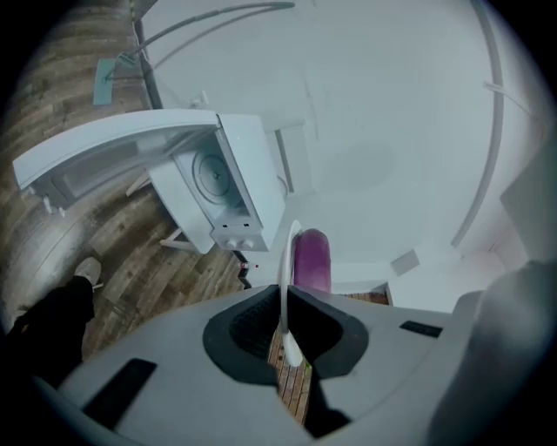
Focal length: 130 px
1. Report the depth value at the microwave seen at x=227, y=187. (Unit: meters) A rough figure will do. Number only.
0.58
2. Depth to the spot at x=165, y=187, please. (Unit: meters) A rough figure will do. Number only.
0.35
